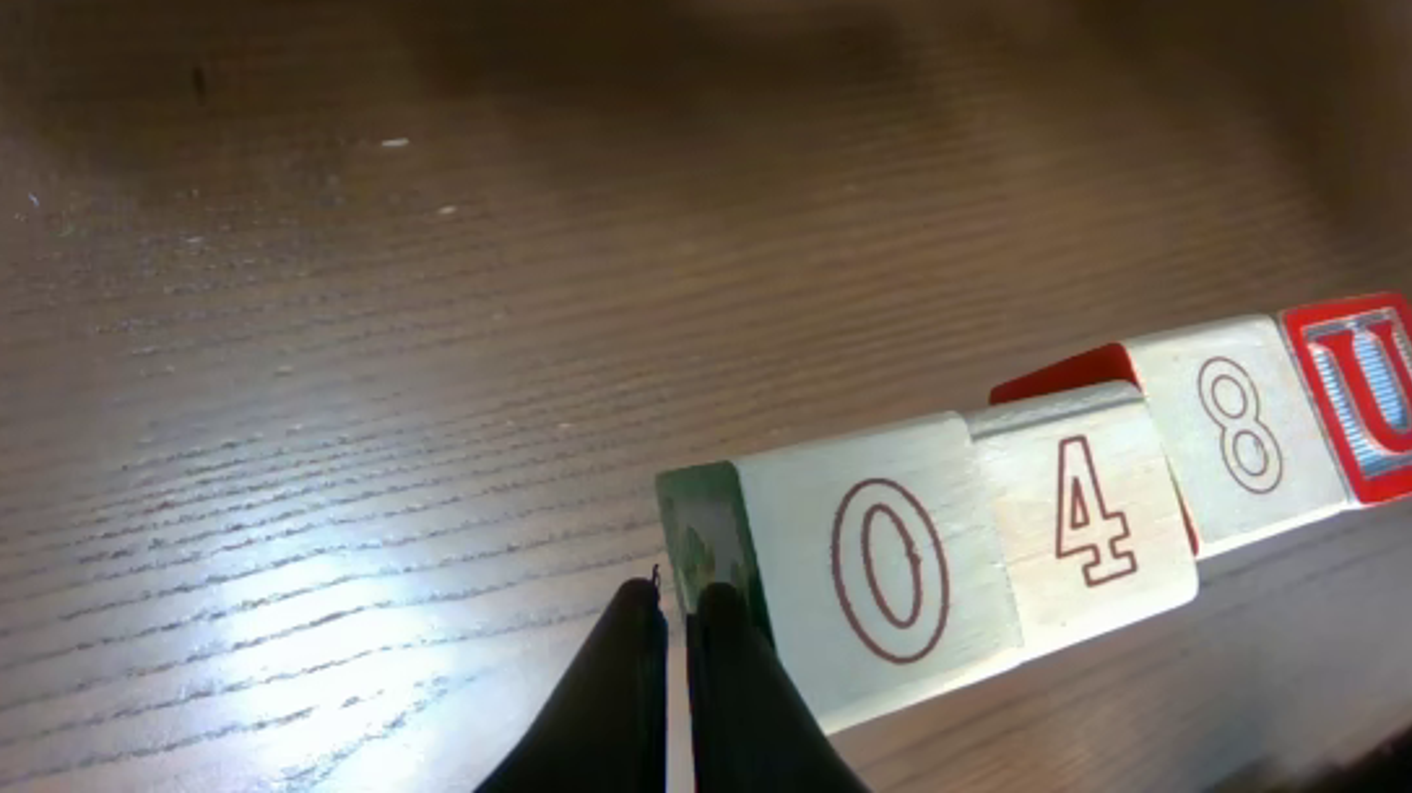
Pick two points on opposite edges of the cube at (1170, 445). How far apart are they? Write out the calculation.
Physical size ≈ 3.0 cm
Edge pixels: (1135, 339), (1206, 554)
Apparent size = √((1206 − 1135)² + (554 − 339)²) = 226 px
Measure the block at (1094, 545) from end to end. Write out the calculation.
Physical size ≈ 2.9 cm
Edge pixels: (1056, 397), (1115, 626)
Apparent size = √((1115 − 1056)² + (626 − 397)²) = 236 px
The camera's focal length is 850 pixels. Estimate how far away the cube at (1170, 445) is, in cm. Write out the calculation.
Distance = focal length × physical size ÷ apparent size = 850 × 3.0 ÷ 226 = 11.3 cm
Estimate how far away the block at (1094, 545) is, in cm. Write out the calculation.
Distance = focal length × physical size ÷ apparent size = 850 × 2.9 ÷ 236 = 10.4 cm
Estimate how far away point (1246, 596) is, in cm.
33.7
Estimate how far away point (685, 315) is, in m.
0.216
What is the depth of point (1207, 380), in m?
0.120
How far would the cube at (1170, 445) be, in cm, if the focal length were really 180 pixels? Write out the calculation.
Distance = focal length × physical size ÷ apparent size = 180 × 3.0 ÷ 226 = 2.4 cm
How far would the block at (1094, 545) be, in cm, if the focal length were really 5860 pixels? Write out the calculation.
Distance = focal length × physical size ÷ apparent size = 5860 × 2.9 ÷ 236 = 72.0 cm
